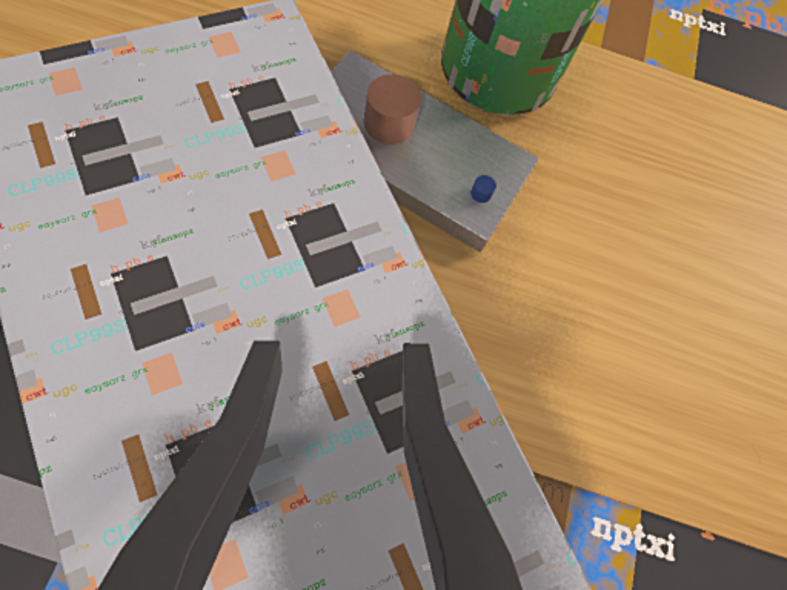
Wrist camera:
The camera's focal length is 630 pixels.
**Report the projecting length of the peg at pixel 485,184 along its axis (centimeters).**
0.8 centimetres.

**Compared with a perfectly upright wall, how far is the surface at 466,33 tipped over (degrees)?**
0 degrees.

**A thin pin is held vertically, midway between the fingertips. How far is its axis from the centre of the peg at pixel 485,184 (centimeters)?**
13.4 centimetres.

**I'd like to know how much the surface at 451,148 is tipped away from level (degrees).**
0 degrees.

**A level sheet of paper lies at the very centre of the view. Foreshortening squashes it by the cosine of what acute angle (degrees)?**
24 degrees.

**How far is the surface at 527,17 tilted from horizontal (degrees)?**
90 degrees.

